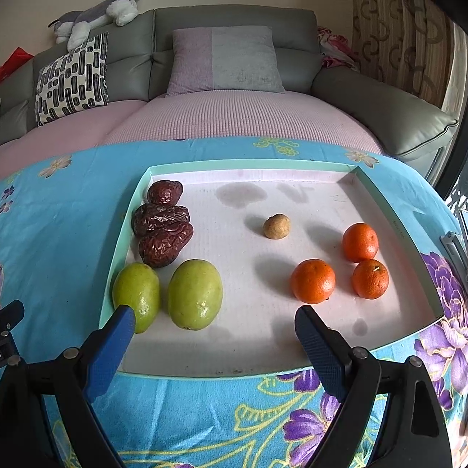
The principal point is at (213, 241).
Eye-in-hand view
[request] Identify the date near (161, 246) and give its position relative to the camera as x, y, z in cm, using the axes x right, y down, z forward.
[reply] (-4.2, -0.1, 17.4)
